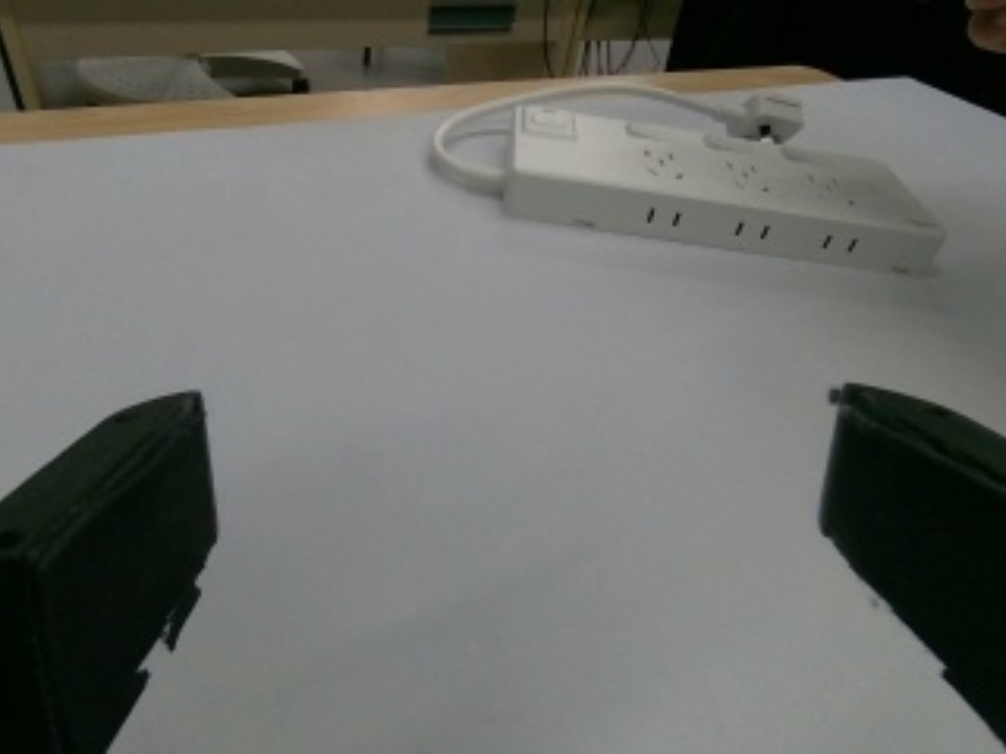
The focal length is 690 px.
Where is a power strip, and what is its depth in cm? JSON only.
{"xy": [620, 177], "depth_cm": 32.9}
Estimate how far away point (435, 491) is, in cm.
20.5
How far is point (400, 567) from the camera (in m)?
0.184
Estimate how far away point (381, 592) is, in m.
0.178
